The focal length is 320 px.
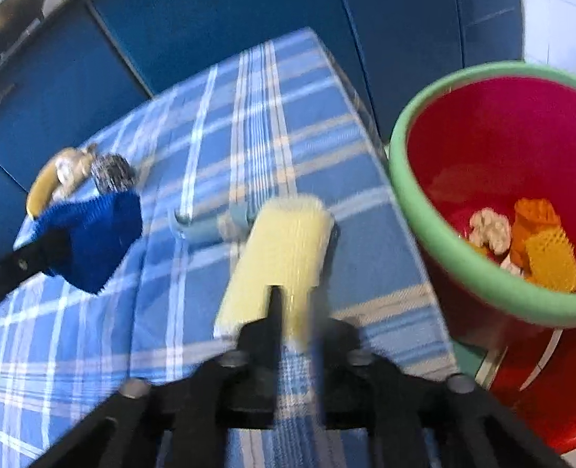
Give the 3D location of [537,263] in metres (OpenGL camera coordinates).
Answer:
(0.273, -0.038, -0.274)

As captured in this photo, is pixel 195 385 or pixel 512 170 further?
pixel 512 170

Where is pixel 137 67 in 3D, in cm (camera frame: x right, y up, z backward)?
(-29.5, 31.7, -51.4)

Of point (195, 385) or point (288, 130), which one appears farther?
point (288, 130)

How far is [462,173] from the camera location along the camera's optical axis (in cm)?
33.7

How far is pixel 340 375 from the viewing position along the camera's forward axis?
0.264 feet

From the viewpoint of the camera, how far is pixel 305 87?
288mm

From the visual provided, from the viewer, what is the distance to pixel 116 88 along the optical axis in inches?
20.65

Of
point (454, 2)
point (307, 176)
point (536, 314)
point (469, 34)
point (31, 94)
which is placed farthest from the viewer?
point (469, 34)

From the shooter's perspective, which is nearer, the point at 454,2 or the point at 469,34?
the point at 454,2

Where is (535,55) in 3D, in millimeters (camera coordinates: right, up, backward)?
(960, 673, -824)

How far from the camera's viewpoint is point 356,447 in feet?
0.39

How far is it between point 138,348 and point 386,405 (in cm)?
18.1

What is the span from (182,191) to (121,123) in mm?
284

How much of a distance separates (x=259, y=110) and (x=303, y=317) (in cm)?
21.4

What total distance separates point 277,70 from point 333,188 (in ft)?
0.68

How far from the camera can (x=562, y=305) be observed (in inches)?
4.90

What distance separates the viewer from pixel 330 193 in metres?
0.20

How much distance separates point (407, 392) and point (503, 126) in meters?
0.33

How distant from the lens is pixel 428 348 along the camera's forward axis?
0.13 metres

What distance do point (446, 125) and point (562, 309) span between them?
0.690 feet

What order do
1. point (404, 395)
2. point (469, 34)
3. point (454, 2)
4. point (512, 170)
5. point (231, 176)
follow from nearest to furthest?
point (404, 395)
point (231, 176)
point (512, 170)
point (454, 2)
point (469, 34)

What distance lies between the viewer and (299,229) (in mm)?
169
